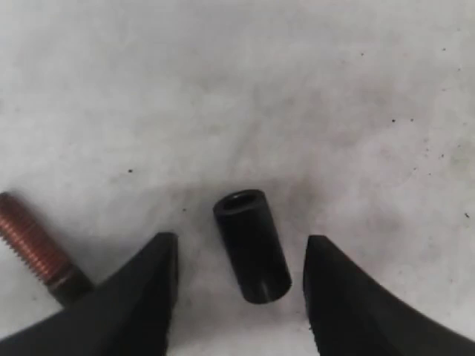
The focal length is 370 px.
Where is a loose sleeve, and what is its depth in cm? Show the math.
Pixel: (252, 245)
Edges: (235, 192), (269, 301)
Apparent size = √((269 - 235)² + (301 - 192)²) = 114 px
Physical size ≈ 3.6 cm
Distance from the camera = focal length × physical size / apparent size = 370 × 3.6 / 114 = 11.7 cm
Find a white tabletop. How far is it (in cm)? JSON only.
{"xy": [312, 81], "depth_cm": 12.7}
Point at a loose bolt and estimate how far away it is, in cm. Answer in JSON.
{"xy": [33, 241], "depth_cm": 10.4}
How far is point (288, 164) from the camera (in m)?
0.13
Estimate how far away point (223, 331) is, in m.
0.13
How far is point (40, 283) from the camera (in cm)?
11.2
